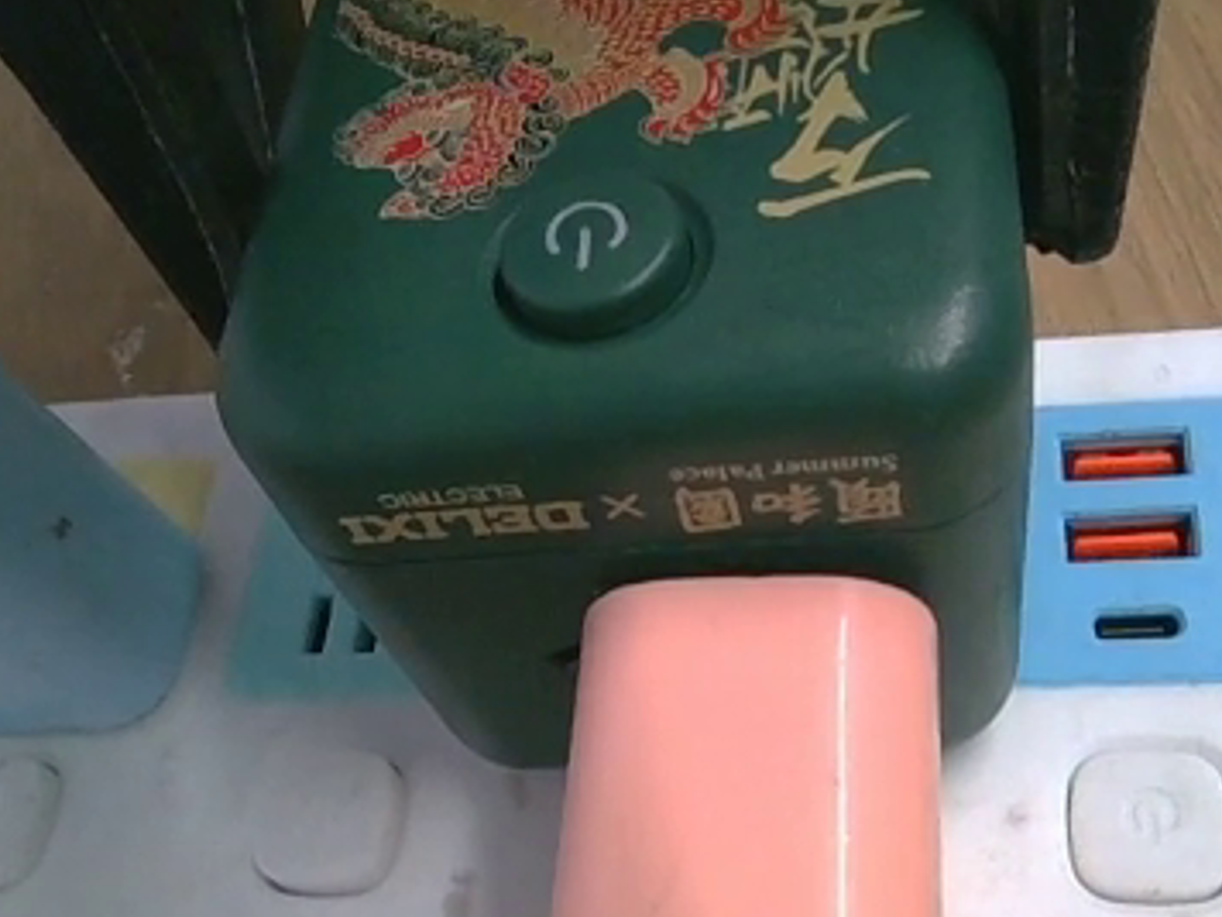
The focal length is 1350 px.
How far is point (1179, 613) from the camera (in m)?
0.14
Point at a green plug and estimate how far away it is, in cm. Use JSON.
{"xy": [633, 283], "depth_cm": 8.6}
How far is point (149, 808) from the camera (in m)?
0.15
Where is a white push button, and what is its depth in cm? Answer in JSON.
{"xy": [1144, 812], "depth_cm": 13.0}
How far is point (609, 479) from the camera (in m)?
0.09
